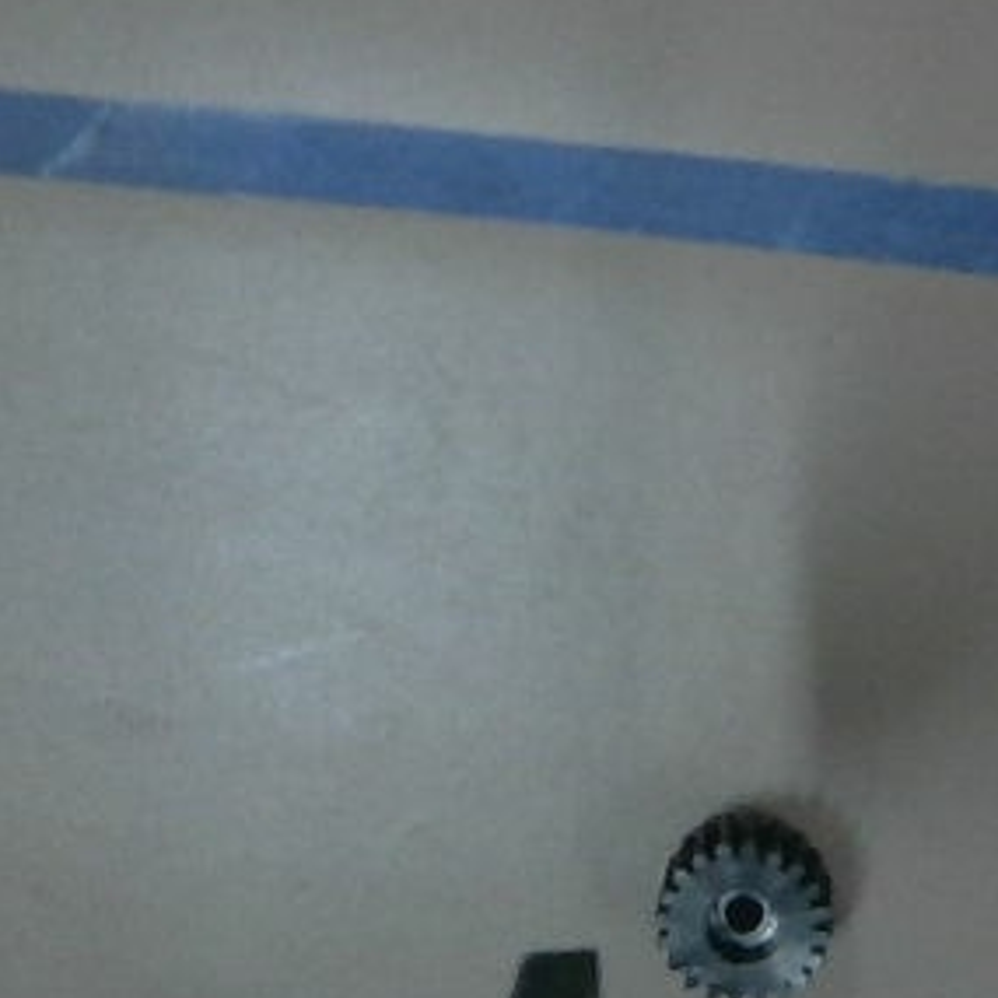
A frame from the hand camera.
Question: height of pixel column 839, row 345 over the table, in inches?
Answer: 0.0

